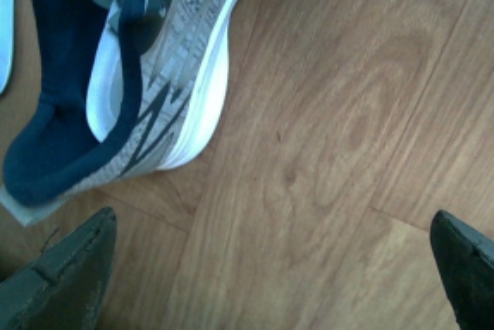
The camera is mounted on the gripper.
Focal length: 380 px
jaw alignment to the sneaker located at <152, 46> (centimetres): left: 4.4, then up: 2.5
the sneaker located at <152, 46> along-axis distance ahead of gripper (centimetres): 7.3
